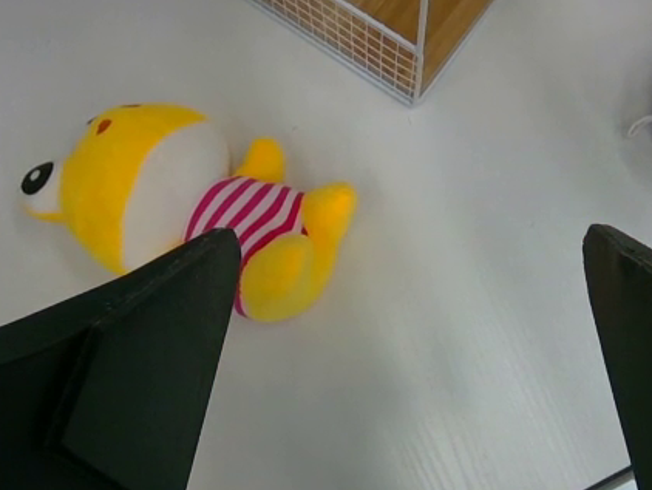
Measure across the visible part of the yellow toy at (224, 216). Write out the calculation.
True size ≈ 17.2 cm
Edges: (66, 159), (334, 256)
Apparent size = √((334 − 66)² + (256 − 159)²) = 285 px
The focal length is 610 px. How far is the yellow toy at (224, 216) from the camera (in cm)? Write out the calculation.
Depth = focal length × true size / apparent size = 610 × 17.2 / 285 = 36.8 cm
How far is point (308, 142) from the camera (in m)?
0.444
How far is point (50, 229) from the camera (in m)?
0.417
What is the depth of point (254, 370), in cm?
39.2
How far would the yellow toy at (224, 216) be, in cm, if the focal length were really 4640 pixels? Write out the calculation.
Depth = focal length × true size / apparent size = 4640 × 17.2 / 285 = 280.0 cm
